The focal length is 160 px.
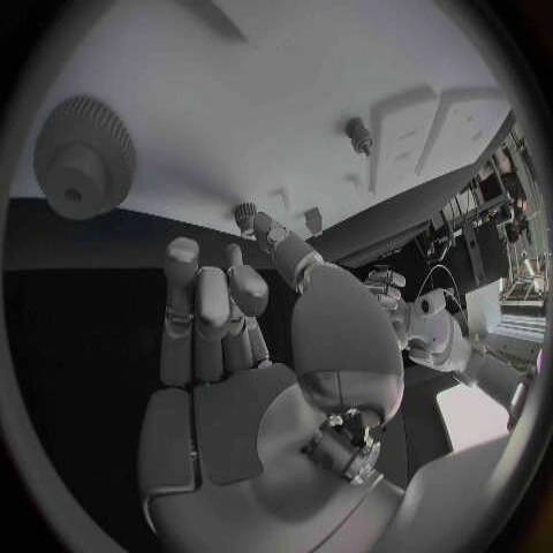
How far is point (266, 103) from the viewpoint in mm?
58

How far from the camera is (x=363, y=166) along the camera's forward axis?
116 millimetres

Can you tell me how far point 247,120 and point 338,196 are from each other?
131 mm

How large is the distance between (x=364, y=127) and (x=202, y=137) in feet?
0.319

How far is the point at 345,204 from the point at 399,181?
78mm

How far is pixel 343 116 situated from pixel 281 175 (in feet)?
0.188

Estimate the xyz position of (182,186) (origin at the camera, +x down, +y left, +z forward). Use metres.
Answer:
(-0.049, 0.061, 0.088)

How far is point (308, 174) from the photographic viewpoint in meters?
0.116

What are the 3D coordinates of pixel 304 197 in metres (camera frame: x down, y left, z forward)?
(-0.064, -0.033, 0.148)

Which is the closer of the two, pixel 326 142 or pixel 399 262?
pixel 326 142

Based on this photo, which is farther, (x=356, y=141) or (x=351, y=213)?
(x=351, y=213)

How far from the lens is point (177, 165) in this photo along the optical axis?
0.073m

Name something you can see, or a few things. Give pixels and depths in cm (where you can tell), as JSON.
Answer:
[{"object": "grey gear", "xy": [83, 173]}, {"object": "board", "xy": [230, 104]}, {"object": "small peg", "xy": [243, 212], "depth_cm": 12.9}]

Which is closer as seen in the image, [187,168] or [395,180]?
[187,168]

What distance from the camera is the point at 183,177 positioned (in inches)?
3.26

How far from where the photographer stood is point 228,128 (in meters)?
0.065

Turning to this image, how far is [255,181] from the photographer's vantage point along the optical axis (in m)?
0.110

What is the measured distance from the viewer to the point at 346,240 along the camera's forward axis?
0.386 metres
